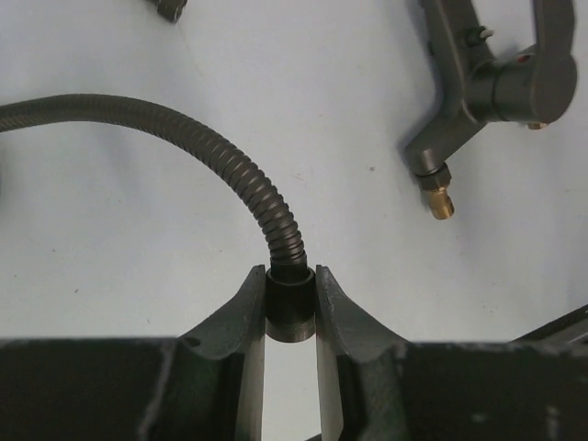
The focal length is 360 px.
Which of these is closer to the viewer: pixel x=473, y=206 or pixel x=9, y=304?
pixel x=9, y=304
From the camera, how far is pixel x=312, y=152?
about 11.9 inches
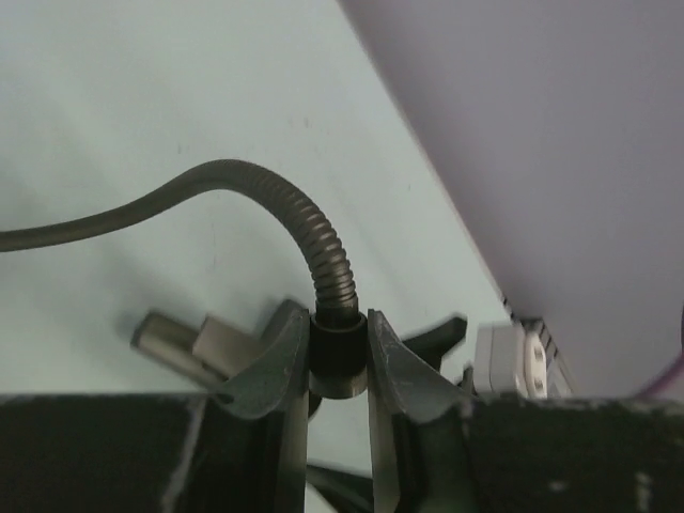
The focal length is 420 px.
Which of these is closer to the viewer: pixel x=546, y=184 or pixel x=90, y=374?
pixel x=90, y=374
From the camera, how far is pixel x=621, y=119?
about 20.5 inches
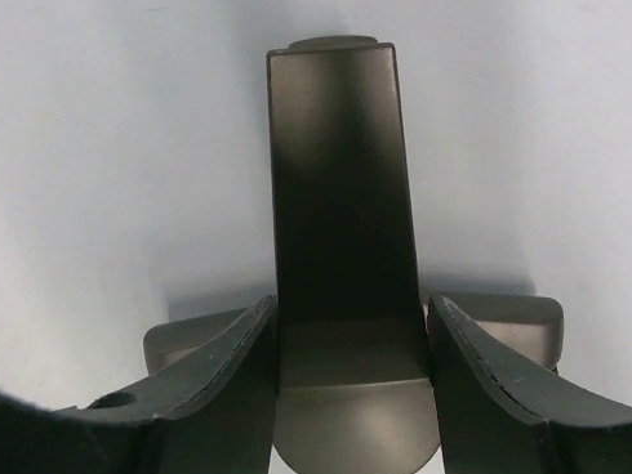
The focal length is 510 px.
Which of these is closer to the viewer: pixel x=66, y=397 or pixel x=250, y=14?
pixel x=250, y=14
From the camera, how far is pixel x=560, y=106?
about 8.0 inches
